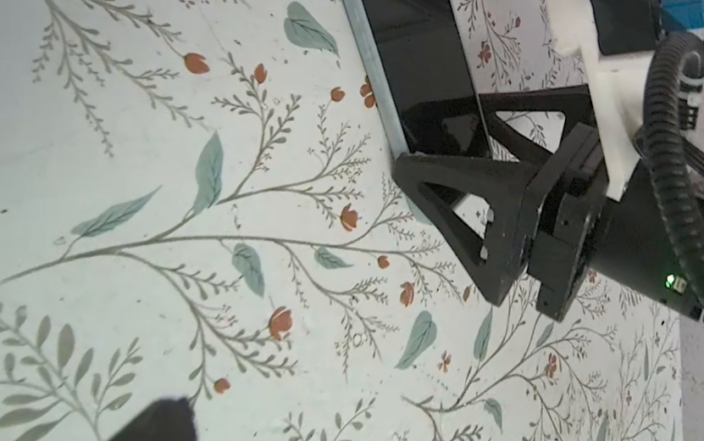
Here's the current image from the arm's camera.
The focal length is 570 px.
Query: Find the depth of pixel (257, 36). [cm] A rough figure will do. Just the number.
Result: 24
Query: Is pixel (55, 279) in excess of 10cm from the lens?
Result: yes
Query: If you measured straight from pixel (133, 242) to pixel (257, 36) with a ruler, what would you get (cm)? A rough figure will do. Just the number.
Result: 9
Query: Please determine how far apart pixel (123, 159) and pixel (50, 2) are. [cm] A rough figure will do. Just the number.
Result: 5
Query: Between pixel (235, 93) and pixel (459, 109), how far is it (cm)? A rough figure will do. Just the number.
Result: 14
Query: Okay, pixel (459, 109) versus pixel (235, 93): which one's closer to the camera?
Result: pixel (235, 93)
